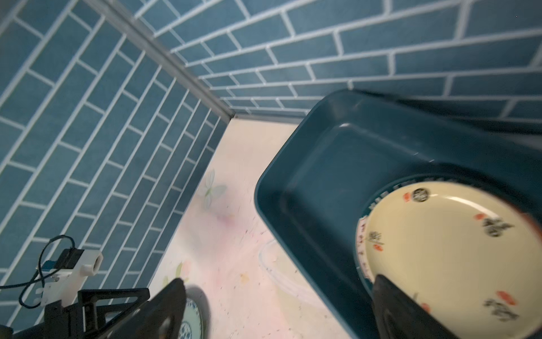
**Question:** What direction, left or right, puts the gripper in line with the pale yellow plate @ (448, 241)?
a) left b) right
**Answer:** b)

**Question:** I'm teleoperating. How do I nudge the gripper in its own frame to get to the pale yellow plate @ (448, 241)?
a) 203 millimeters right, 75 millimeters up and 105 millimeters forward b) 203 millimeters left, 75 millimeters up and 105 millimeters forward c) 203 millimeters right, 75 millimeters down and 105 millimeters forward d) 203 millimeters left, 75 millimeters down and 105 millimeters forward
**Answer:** c)

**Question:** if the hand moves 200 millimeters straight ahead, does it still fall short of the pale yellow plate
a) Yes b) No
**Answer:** b)

